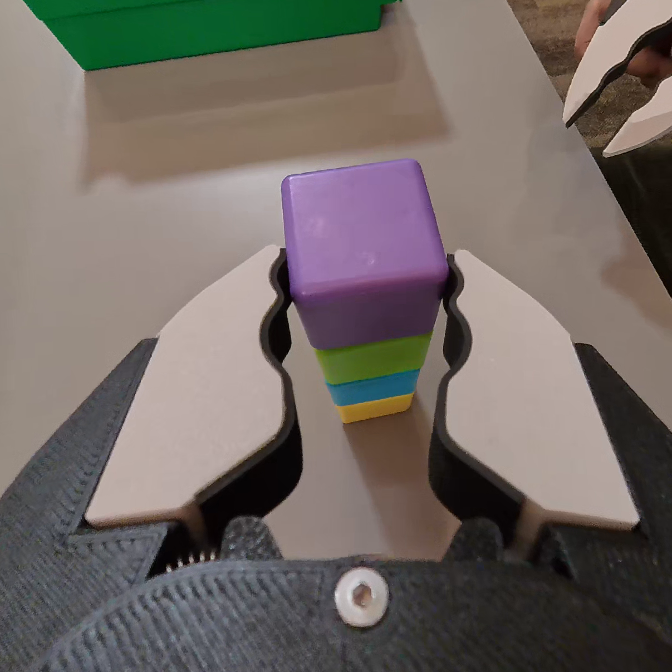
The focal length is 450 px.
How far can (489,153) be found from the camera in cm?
32.4

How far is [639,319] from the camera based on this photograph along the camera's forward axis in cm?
27.1

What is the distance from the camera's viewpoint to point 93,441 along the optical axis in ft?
0.25

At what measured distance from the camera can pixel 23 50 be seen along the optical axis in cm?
40.6

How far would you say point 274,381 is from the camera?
8.6cm

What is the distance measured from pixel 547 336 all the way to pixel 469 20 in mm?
412

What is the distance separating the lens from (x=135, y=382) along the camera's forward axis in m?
0.09

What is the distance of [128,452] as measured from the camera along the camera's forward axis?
0.07m

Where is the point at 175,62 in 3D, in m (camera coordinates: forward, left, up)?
(0.386, 0.141, 0.245)

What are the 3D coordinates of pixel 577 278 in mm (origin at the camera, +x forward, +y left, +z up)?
(285, -163, 40)

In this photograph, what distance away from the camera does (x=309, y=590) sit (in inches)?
2.13

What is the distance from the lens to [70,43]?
0.36 meters

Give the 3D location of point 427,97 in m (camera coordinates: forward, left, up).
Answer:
(0.348, -0.077, 0.200)
